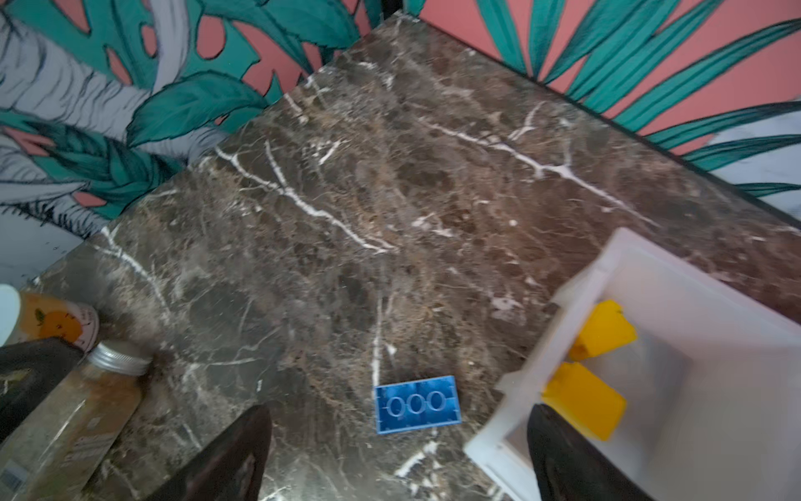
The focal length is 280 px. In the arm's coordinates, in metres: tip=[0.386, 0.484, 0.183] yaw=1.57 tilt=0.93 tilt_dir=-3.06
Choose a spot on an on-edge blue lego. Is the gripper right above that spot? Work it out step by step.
On-edge blue lego: pixel (415, 404)
Going straight down, the gripper lands at: (414, 412)
Offset right in the image ~ 0.001 m
Offset up in the image ~ 0.005 m
Image right, in the arm's axes = (cos(yaw), sin(yaw)) = (cos(1.57), sin(1.57)) = (0.001, 1.000)
Image up, in the arm's axes = (-sin(yaw), cos(yaw)) = (-1.000, 0.001)
Move = offset right * image right + offset up * image up = 0.001 * (0.001, 1.000) + 0.005 * (-1.000, 0.001) = (-0.005, 0.001) m
Goal = tip + move = (0.386, 0.484) + (-0.005, 0.001) = (0.381, 0.485) m
Length of the move = sqrt((-0.005)**2 + 0.001**2) = 0.005 m
Lined up (within 0.02 m)? 0.005 < 0.02, so yes
